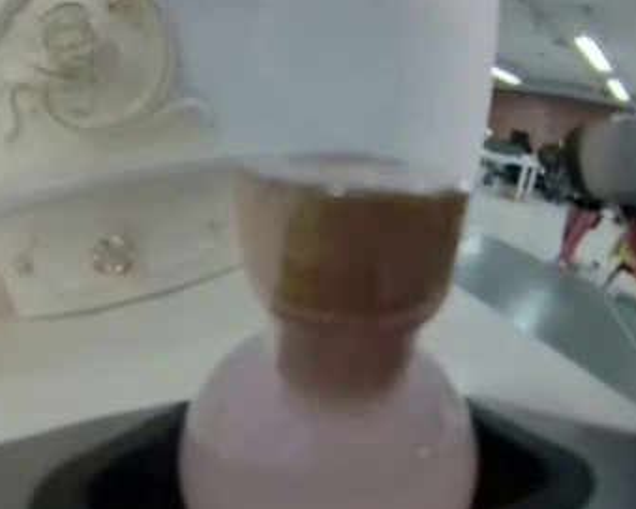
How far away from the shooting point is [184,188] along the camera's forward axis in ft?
0.517

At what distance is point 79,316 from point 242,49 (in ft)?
0.954

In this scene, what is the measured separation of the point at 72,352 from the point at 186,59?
27.5 cm

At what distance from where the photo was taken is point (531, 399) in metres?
0.118

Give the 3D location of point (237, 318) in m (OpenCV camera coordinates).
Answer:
(-0.051, 0.040, 0.172)

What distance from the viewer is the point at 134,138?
215 millimetres

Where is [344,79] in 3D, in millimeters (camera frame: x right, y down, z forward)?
(33, -223, 329)

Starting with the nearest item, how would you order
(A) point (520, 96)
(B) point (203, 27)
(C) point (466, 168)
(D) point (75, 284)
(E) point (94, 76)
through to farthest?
(D) point (75, 284) < (E) point (94, 76) < (B) point (203, 27) < (C) point (466, 168) < (A) point (520, 96)

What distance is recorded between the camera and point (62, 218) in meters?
0.125

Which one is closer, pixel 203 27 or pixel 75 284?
pixel 75 284

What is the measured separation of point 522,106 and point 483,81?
6.026 metres

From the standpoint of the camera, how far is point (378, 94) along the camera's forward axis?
36.2cm

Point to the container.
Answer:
(329,431)

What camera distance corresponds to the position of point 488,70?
0.447m

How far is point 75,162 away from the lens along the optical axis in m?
0.194

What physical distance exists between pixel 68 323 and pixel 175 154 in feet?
0.547

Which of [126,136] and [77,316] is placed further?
[126,136]

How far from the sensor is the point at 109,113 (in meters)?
0.196
